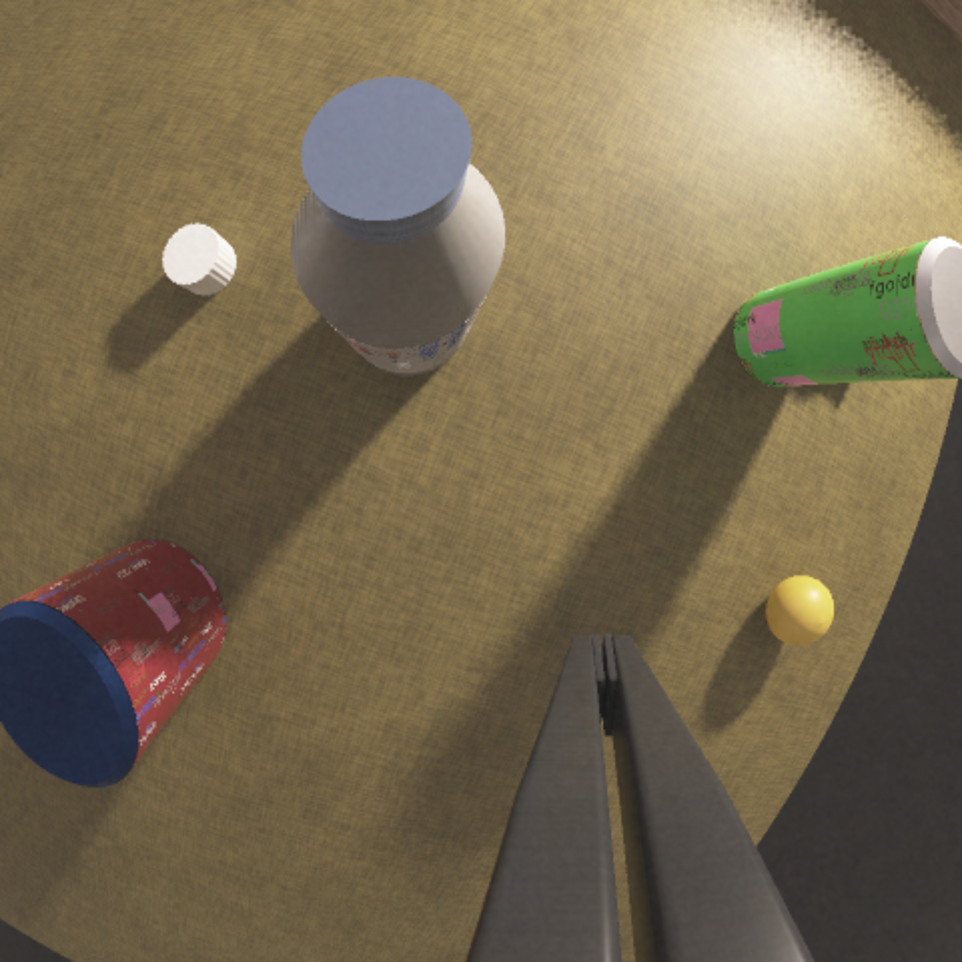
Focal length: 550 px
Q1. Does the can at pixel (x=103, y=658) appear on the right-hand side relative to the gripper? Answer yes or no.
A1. No

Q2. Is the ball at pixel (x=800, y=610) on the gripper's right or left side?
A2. Right

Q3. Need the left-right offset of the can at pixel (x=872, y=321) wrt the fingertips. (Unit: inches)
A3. Right: 4.3 in

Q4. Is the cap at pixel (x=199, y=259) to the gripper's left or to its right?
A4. Left

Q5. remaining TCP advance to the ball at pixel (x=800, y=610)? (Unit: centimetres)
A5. 13.6 cm

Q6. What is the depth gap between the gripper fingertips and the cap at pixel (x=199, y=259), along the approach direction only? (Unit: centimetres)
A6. 12.0 cm

